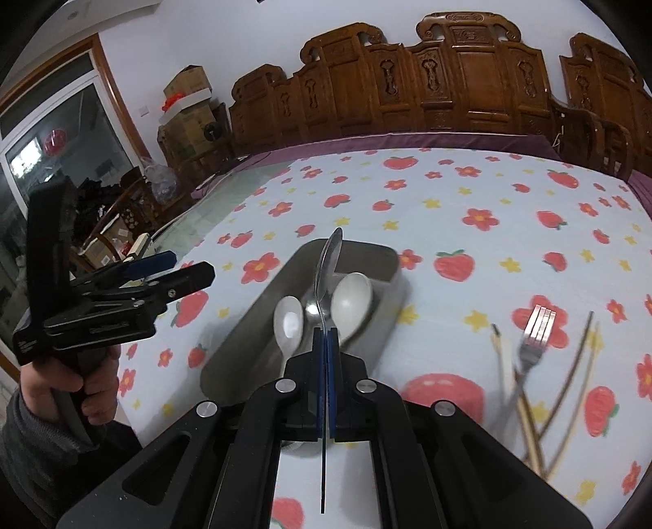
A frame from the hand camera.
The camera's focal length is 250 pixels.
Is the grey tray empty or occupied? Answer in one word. Occupied
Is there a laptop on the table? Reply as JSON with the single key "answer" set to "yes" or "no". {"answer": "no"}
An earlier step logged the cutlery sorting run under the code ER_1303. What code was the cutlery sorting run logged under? The cutlery sorting run was logged under ER_1303.
What's the straight distance from the large metal spoon seen at column 328, row 261 over to the metal fork seen at column 534, row 330? 19.0 centimeters.
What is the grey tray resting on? A strawberry-patterned tablecloth
